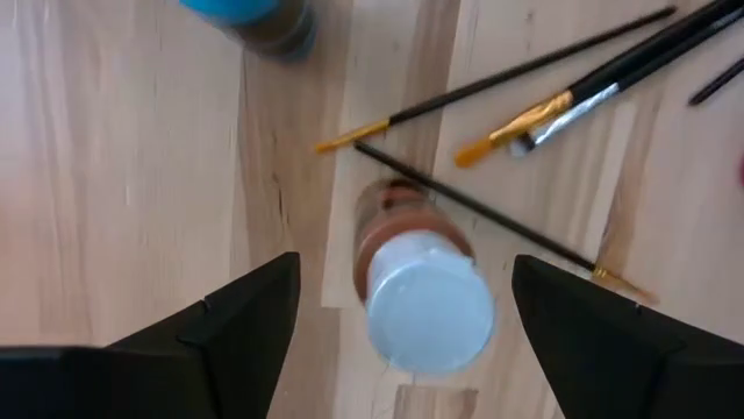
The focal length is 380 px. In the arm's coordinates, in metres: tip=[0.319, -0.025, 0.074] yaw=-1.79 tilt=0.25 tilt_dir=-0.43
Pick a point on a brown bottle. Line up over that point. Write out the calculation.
Brown bottle: at (417, 279)
Where the gripper would land: (409, 278)
Offset right in the image: about -0.003 m
Offset up in the image: about 0.009 m
Image right, in the arm's axes = (cos(yaw), sin(yaw)) = (cos(-1.79), sin(-1.79)) = (-0.217, -0.976)
Image up, in the arm's axes = (-sin(yaw), cos(yaw)) = (0.976, -0.217)
Move = offset right * image right + offset up * image up = -0.003 * (-0.217, -0.976) + 0.009 * (0.976, -0.217) = (0.009, 0.001) m
Target = tip + move = (0.319, -0.025) + (0.009, 0.001) = (0.328, -0.024) m
Length of the move = sqrt(0.009^2 + 0.001^2) = 0.009 m
Lined up to begin with (within 0.02 m)? 0.009 < 0.02, so yes
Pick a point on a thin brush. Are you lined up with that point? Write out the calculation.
Thin brush: at (491, 214)
Where the gripper would land: (409, 278)
Offset right in the image: about 0.048 m
Offset up in the image: about 0.012 m
Image right, in the arm's axes = (cos(yaw), sin(yaw)) = (cos(-1.79), sin(-1.79)) = (-0.217, -0.976)
Image up, in the arm's axes = (-sin(yaw), cos(yaw)) = (0.976, -0.217)
Move = offset right * image right + offset up * image up = 0.048 * (-0.217, -0.976) + 0.012 * (0.976, -0.217) = (0.001, -0.049) m
Target = tip + move = (0.319, -0.025) + (0.001, -0.049) = (0.320, -0.074) m
Length of the move = sqrt(0.001^2 + (-0.049)^2) = 0.049 m
Lined up (within 0.02 m)? 0.049 >= 0.02, so no
